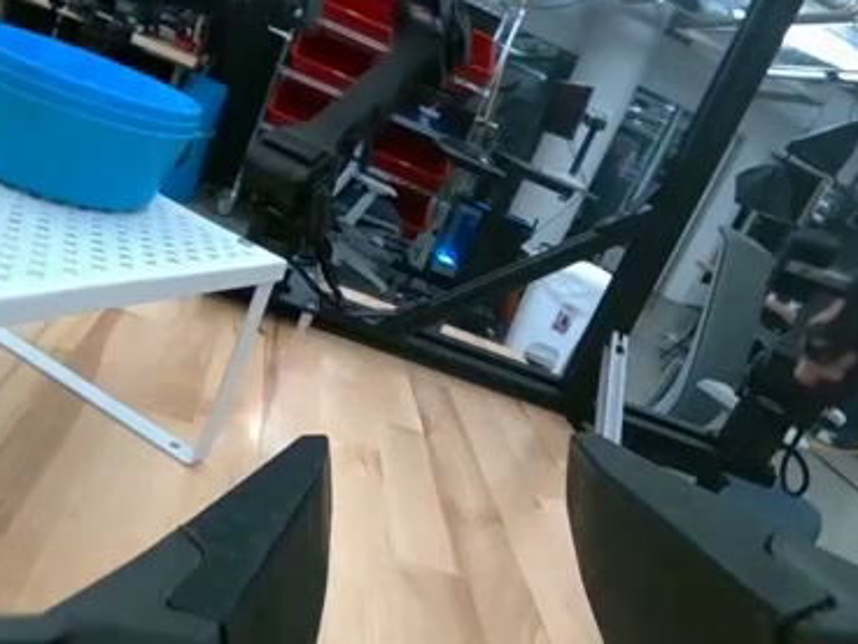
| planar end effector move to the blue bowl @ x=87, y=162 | 14.6 cm left, 1.6 cm up. |
